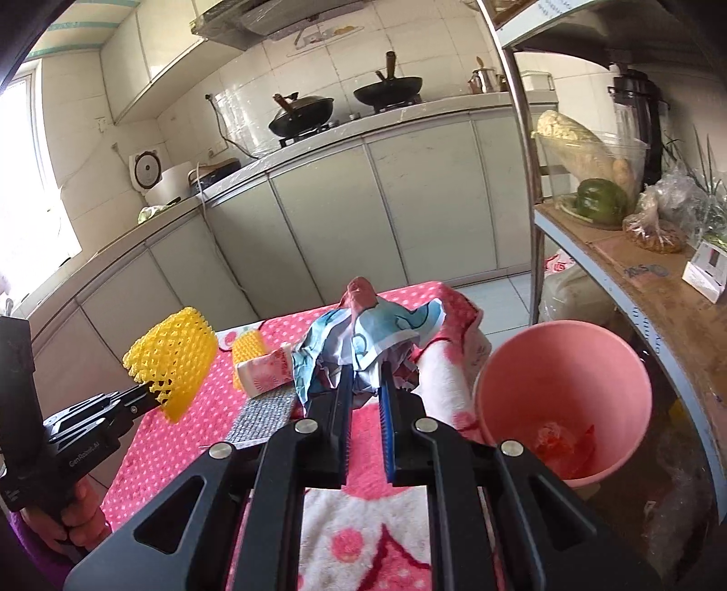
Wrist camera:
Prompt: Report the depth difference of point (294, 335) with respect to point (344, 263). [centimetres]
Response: about -73.9 cm

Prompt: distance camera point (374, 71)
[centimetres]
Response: about 111.1 cm

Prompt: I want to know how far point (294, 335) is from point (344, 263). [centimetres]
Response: about 76.8 cm

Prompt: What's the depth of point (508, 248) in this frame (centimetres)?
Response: about 104.4 cm

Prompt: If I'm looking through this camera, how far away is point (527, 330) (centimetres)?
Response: about 32.1 cm

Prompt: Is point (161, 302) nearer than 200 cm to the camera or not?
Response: yes

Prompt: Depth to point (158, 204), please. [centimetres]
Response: about 113.3 cm

